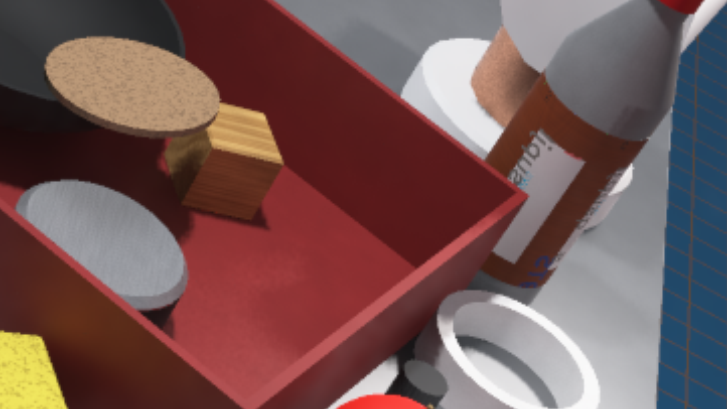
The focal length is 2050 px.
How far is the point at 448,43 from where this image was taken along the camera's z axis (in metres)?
1.255

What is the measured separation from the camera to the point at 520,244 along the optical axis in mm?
1094

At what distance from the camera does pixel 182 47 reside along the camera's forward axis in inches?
41.47

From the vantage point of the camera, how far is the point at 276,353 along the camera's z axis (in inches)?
38.44

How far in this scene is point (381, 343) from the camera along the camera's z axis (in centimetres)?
97.4

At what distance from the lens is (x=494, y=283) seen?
1107mm
